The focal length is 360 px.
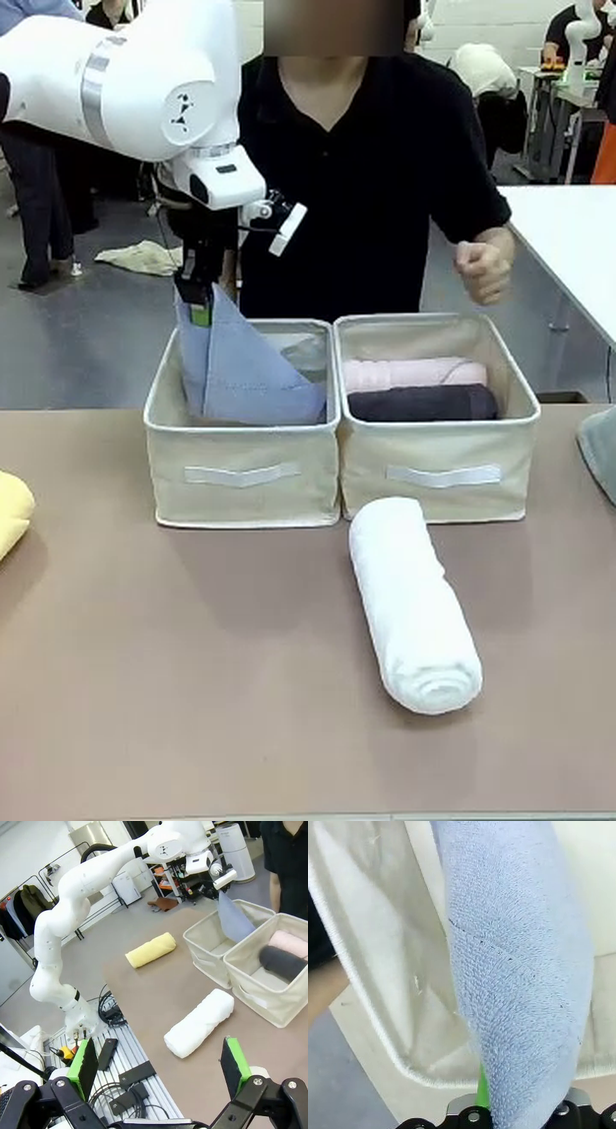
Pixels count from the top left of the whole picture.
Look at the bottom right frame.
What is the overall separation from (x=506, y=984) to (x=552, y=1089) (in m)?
0.038

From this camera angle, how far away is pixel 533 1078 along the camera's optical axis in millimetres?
108

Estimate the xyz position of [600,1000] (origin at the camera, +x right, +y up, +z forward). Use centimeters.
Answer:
(10.7, -2.0, 26.2)

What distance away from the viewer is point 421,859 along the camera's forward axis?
0.286 m

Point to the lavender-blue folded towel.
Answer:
(515, 959)

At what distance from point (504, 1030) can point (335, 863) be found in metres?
0.151

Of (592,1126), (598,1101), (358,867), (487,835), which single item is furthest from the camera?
(598,1101)

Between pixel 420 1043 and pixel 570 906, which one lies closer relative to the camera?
pixel 570 906

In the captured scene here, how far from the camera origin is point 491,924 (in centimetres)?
12.6

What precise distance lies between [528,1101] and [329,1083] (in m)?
1.684

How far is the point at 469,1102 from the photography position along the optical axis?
0.120 m

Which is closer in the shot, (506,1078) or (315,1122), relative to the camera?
(506,1078)

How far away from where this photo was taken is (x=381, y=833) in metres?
0.242

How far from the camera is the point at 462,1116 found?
0.345ft

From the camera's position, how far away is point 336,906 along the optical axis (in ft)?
0.666

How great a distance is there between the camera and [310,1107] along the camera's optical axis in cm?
168.6

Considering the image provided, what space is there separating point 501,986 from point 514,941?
0.68 inches

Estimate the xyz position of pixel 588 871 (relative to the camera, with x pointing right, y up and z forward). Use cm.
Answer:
(10.4, 8.6, 27.5)
